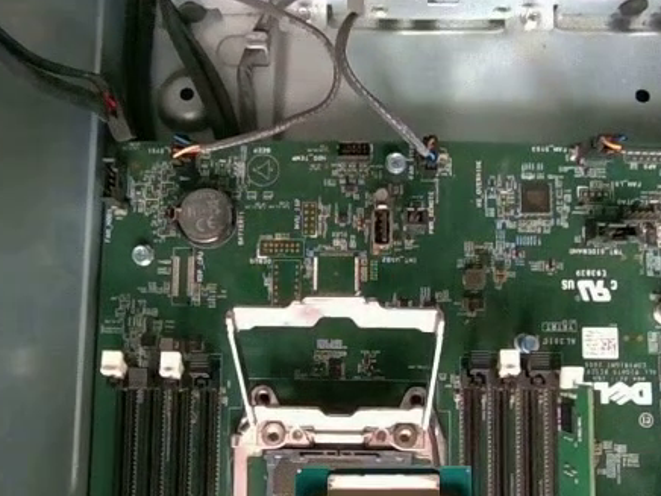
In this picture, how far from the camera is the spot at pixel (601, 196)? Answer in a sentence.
It's roughly 0.223 meters from the lens.
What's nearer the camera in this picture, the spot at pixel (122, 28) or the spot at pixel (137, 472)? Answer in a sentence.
The spot at pixel (137, 472) is closest.
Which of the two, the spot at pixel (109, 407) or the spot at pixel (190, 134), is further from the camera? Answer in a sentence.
I think the spot at pixel (190, 134).
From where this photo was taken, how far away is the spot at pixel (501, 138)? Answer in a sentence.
I'd estimate 0.244 meters.
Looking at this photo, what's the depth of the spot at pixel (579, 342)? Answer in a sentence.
I'd say 0.214 meters.
